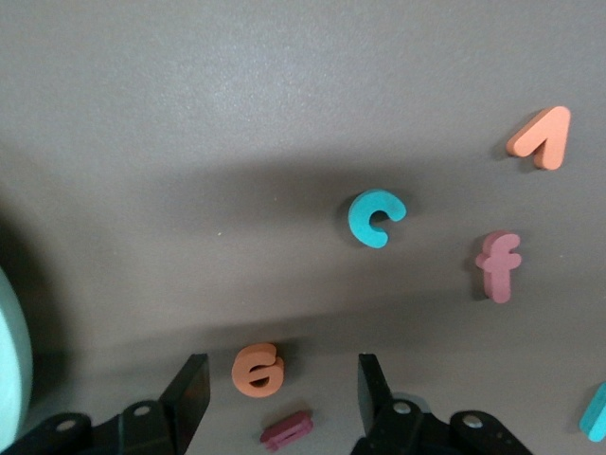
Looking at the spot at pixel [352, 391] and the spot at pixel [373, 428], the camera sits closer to the spot at pixel [373, 428].
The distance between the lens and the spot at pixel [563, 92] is 15cm.
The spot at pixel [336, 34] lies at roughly 15cm from the camera.
